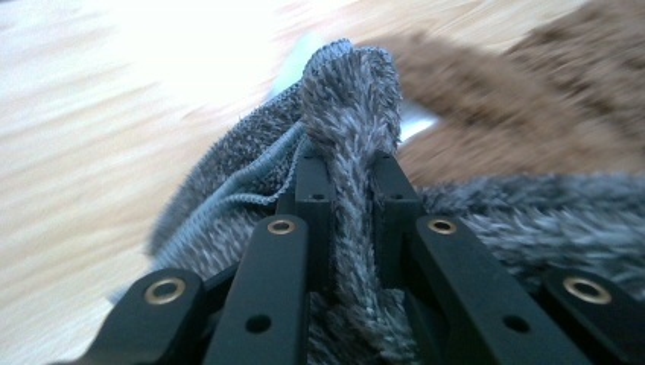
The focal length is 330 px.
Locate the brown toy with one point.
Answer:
(533, 114)

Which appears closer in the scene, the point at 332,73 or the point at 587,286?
the point at 587,286

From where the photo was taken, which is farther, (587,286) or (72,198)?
(72,198)

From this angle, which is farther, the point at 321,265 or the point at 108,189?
the point at 108,189

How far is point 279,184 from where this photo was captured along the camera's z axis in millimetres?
130

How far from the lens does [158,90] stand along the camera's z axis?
10.17 inches

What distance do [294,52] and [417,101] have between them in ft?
0.391

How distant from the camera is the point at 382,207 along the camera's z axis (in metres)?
0.085

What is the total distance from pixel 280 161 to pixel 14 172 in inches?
7.78

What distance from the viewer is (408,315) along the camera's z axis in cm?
8.1

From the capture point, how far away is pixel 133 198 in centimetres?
21.0

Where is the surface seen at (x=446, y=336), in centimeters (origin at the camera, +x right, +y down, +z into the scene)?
(2.5, 3.1, 6.5)

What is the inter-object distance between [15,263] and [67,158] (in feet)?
0.236

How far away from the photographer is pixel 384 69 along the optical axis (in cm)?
12.3

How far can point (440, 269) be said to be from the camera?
63mm

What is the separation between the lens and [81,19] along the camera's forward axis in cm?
29.6

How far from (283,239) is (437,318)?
0.122 feet

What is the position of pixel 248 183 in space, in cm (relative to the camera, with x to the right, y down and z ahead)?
(-3.1, 0.0, 13.7)
